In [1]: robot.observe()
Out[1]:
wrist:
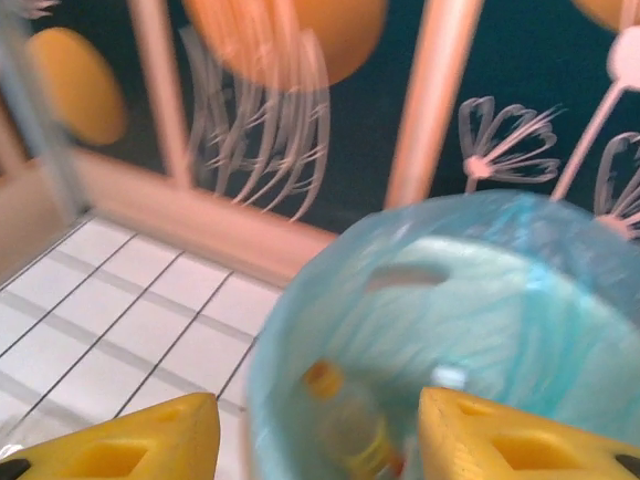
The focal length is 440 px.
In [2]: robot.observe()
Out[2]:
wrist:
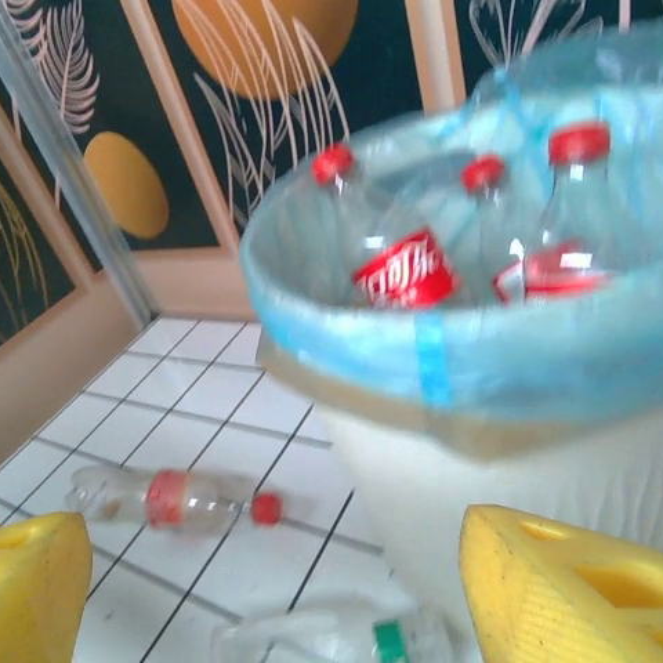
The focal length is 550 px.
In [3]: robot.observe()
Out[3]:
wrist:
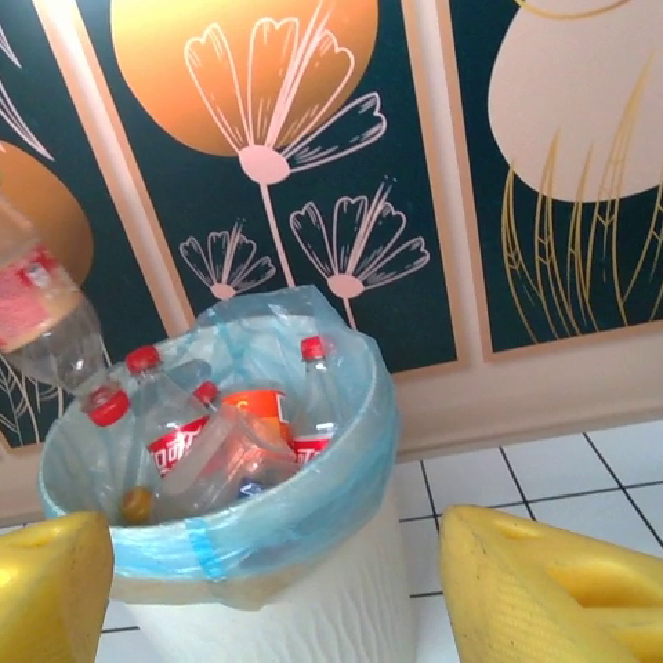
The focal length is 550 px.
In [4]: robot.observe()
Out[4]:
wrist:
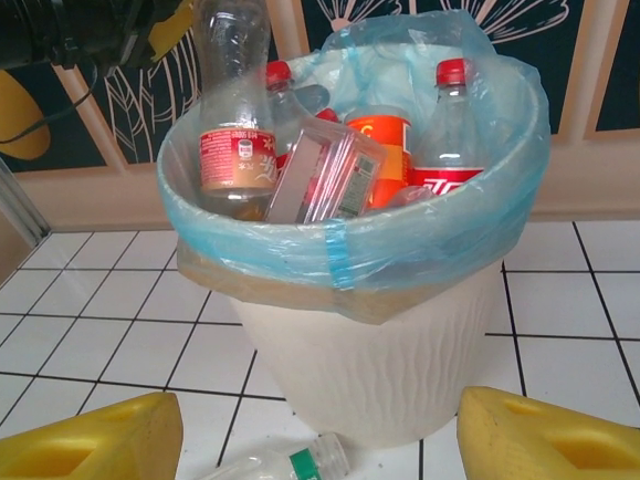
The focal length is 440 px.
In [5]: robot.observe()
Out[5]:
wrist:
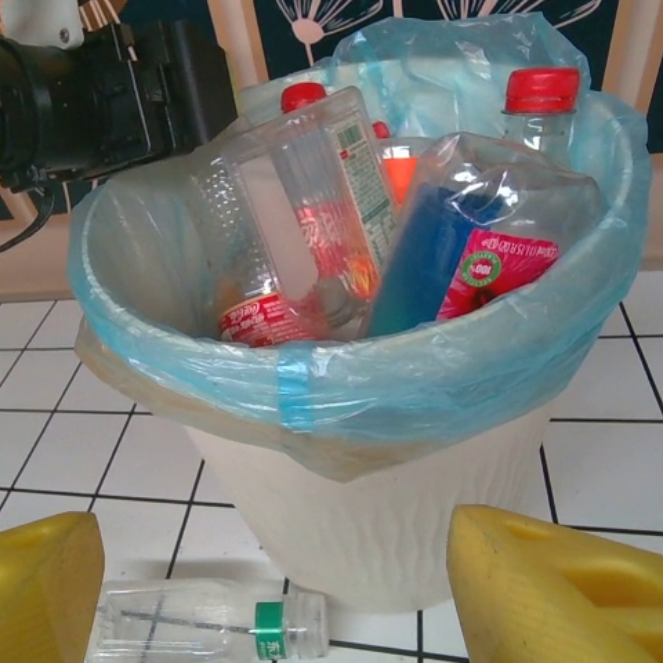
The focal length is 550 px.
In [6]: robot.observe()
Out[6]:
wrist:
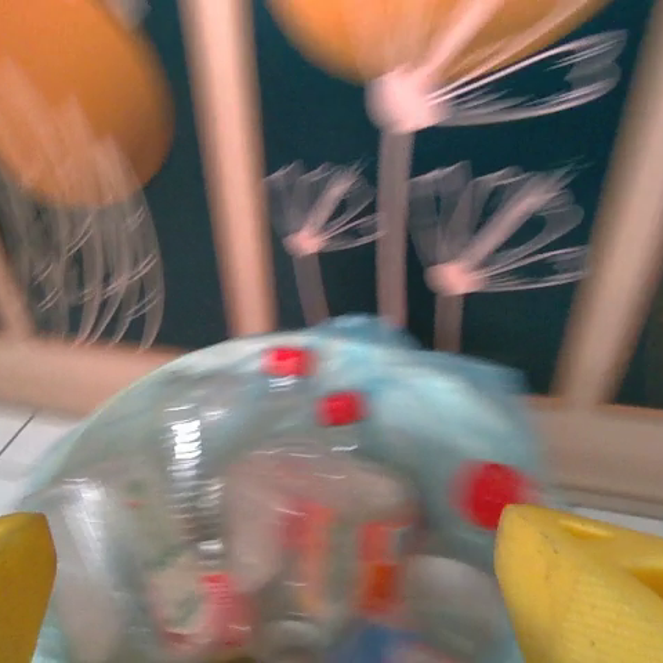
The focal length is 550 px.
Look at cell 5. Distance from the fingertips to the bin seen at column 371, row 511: 0.18m.
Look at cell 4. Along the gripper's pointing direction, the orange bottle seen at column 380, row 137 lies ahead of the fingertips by 0.28m.
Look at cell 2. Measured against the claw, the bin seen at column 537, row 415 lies right.
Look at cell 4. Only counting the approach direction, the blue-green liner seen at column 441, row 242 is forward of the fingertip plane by 0.13m.
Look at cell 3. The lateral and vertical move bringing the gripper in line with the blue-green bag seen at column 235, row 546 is 0.02m to the left and 0.16m down.
